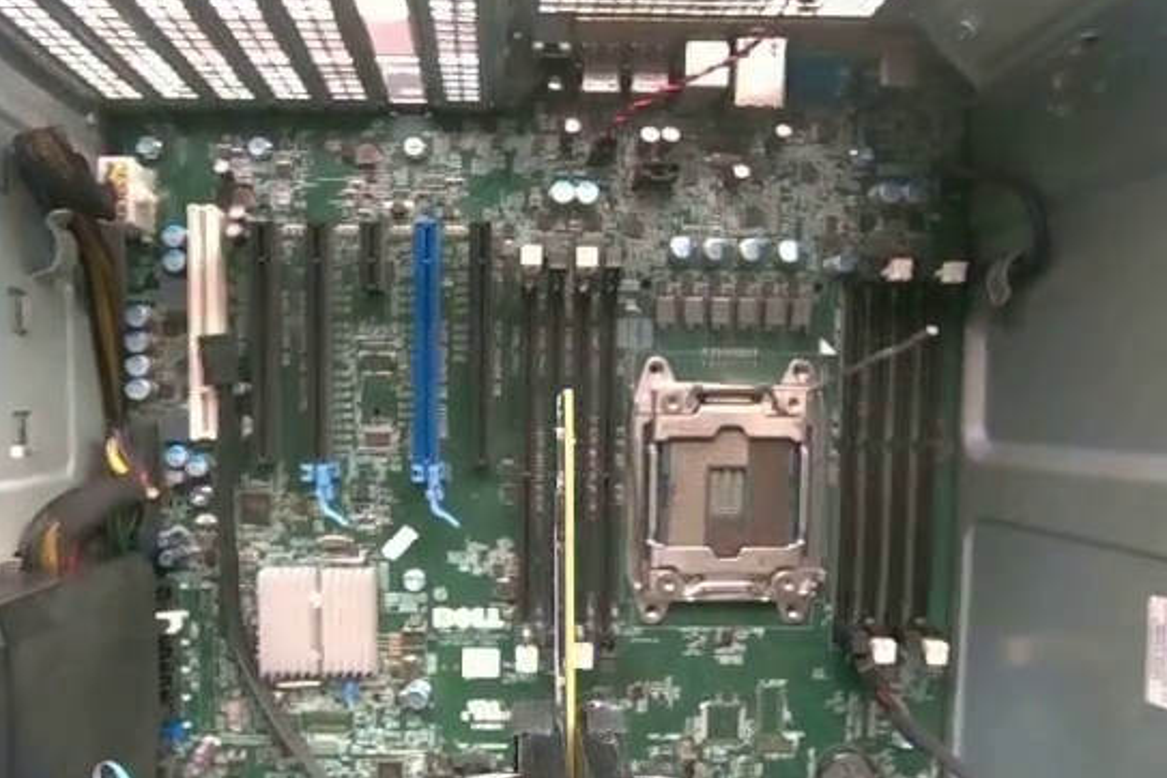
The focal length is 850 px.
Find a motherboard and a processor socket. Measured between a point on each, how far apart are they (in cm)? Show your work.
Motherboard: at (665, 323), depth ≈ 32.3 cm
Processor socket: at (721, 452), depth ≈ 33.0 cm
Gap across the image ≈ 5.4 cm
Depth gap = 33.0 − 32.3 = 0.7 cm
Total distance = √(gap across the image² + depth gap²) = √(5.4² + 0.7²) = 5.4 cm
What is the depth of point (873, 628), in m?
0.329
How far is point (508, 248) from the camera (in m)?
0.325
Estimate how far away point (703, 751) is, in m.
0.341
